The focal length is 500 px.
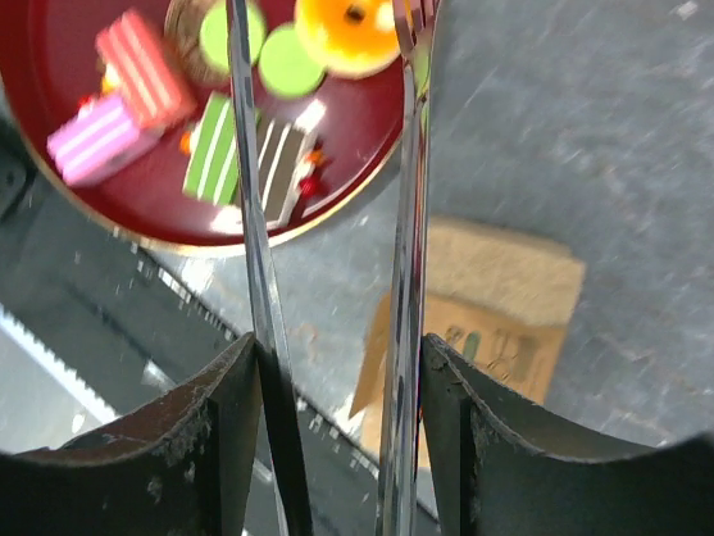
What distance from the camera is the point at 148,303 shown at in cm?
37.4

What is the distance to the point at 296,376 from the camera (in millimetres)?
368

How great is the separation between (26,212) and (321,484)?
1.003 ft

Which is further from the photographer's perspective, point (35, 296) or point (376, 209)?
point (35, 296)

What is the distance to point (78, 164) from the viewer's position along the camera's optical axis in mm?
337

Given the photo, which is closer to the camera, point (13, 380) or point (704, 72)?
point (704, 72)

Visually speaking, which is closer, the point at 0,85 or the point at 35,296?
the point at 0,85

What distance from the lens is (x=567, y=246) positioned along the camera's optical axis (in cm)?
33.4

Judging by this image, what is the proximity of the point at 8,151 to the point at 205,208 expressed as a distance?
0.16 meters

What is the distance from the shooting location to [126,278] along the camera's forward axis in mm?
374

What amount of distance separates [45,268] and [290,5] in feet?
0.87

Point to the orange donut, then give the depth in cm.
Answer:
(349, 19), 30.3 cm

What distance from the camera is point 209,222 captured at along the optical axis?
0.36 metres

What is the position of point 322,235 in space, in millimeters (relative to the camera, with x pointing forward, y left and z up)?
(354, 24, 23)

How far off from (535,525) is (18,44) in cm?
43.4

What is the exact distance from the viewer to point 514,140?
1.086 feet

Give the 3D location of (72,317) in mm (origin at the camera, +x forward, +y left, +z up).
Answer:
(381, 221, -38)

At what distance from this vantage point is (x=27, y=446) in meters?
0.40
